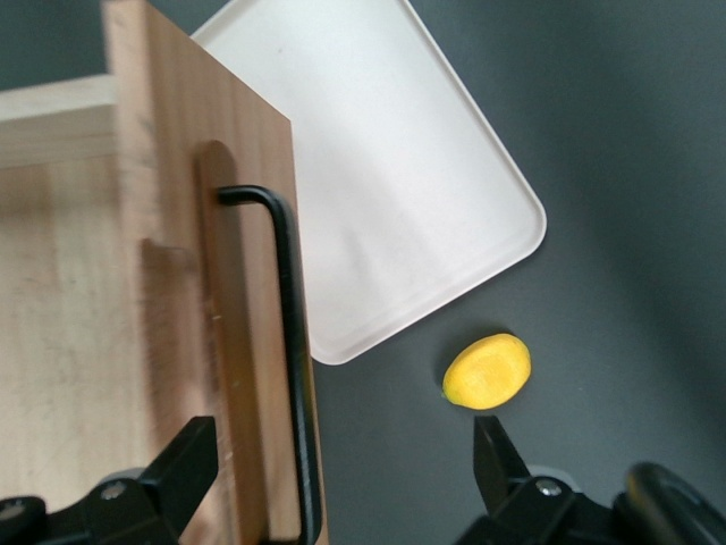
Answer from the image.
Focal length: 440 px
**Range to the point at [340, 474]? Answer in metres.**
About 0.463 metres

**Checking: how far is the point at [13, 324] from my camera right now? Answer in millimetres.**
About 277 millimetres

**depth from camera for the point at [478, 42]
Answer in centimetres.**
About 41.0 centimetres

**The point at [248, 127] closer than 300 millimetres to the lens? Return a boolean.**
True

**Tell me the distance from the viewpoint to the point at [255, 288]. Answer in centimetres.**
About 21.4 centimetres

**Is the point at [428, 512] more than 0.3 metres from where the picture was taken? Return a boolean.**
True

